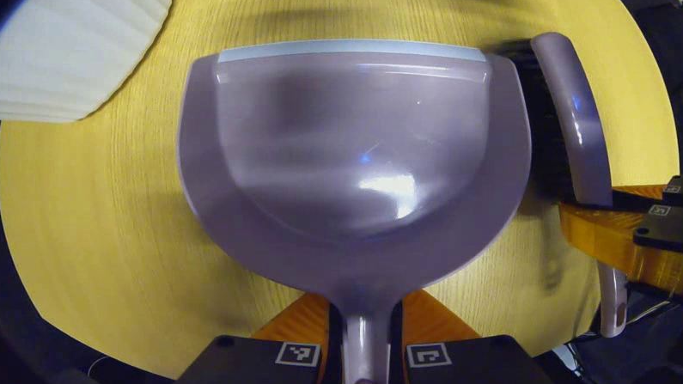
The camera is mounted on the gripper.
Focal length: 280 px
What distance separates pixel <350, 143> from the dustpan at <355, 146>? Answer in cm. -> 0.4 cm
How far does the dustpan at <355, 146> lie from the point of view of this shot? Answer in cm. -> 16.3 cm
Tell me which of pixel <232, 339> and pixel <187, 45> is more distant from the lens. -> pixel <187, 45>
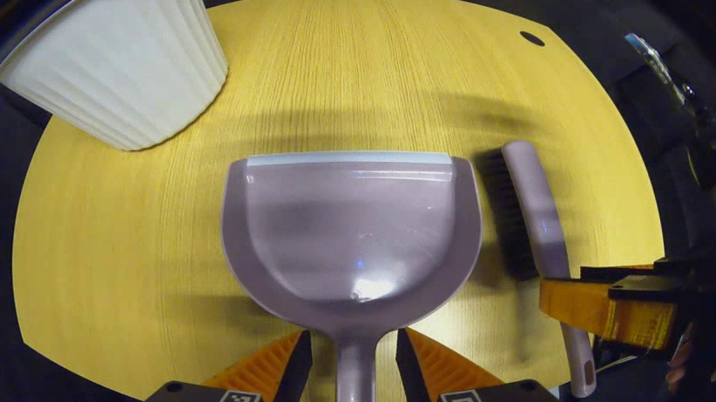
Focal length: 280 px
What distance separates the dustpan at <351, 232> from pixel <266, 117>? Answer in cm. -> 11.9 cm
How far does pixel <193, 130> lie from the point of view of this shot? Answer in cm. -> 19.0 cm
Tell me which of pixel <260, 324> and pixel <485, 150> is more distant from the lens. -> pixel <485, 150>
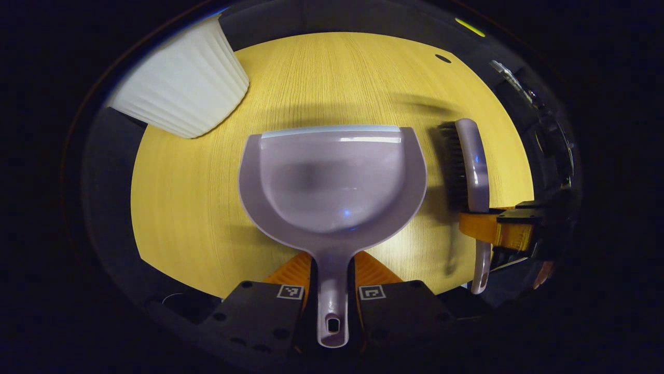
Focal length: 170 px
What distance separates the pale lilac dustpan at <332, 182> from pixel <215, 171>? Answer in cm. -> 13.3 cm
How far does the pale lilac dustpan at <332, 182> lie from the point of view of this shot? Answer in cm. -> 14.7 cm
